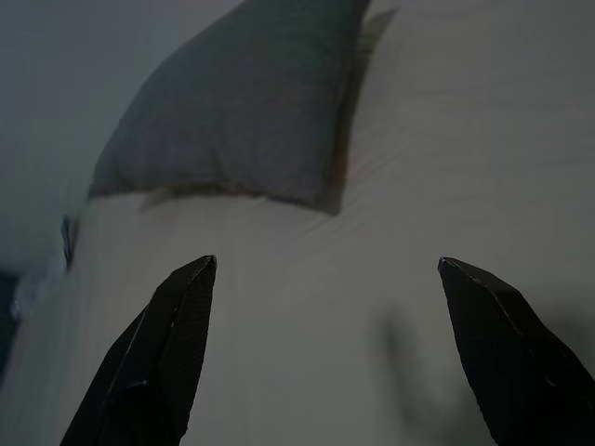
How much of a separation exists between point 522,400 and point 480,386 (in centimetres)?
1.5

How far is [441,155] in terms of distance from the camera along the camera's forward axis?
0.314 m

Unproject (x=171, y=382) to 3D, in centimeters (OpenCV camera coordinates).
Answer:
(-2.4, 3.2, 7.3)

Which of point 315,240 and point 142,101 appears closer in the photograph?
point 315,240

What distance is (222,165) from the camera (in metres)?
0.360

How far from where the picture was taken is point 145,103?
48.8cm

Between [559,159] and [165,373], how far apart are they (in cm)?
27.7

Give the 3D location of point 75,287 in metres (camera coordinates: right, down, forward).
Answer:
(-0.457, 0.141, 0.781)

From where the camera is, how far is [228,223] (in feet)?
1.436

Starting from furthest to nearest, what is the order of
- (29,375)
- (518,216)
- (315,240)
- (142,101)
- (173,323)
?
(29,375), (142,101), (315,240), (518,216), (173,323)

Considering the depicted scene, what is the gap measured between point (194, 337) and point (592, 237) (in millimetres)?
231

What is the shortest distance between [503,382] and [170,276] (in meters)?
0.079

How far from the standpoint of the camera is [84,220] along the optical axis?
0.856 m

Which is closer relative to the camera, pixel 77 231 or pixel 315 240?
pixel 315 240

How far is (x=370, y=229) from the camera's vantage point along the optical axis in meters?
0.318

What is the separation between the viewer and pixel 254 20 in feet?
1.361

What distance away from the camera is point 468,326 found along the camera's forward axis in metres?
0.095

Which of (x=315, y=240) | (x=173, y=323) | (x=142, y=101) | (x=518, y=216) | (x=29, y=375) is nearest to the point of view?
(x=173, y=323)

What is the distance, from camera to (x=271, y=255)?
1.211ft

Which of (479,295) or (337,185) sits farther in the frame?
(337,185)

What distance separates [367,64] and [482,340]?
41.6cm

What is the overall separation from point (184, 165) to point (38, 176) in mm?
701

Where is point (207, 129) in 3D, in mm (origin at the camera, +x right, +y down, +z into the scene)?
(-89, -90, 378)
